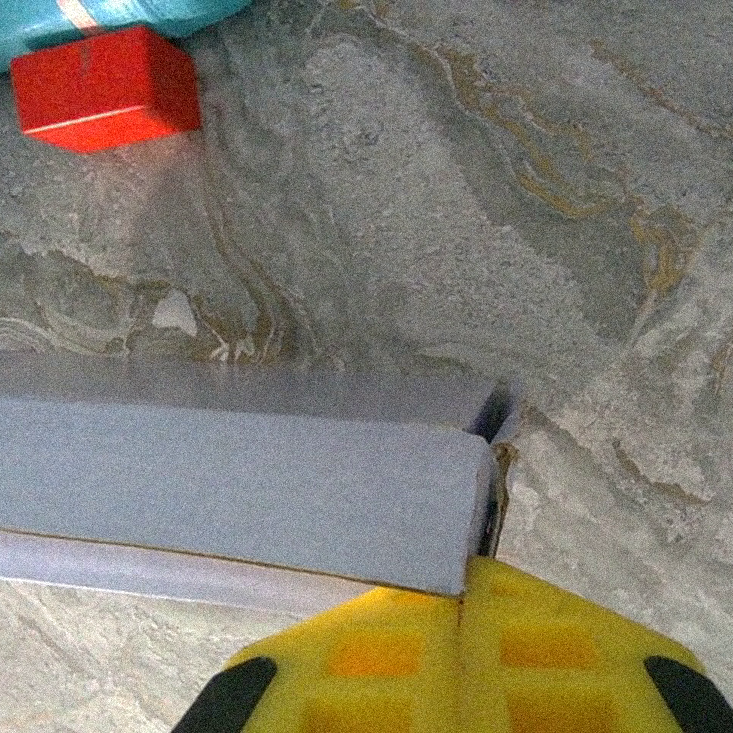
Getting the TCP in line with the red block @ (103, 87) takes 5.2 in left and 2.8 in up.
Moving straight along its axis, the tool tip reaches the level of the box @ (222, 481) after 0.3 in.
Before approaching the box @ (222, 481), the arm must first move 1.5 in left and 0.6 in up.
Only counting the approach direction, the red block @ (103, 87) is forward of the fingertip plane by 6.9 in.
